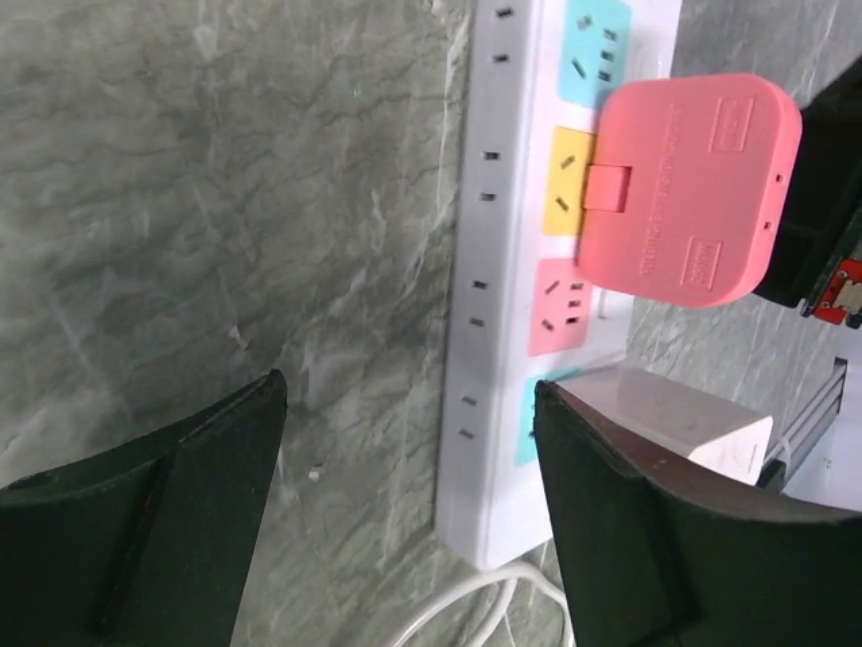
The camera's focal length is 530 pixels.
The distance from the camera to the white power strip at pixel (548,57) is 15.8 centimetres.
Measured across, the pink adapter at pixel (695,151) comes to 5.8 centimetres.
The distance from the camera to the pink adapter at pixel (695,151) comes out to 15.6 centimetres.
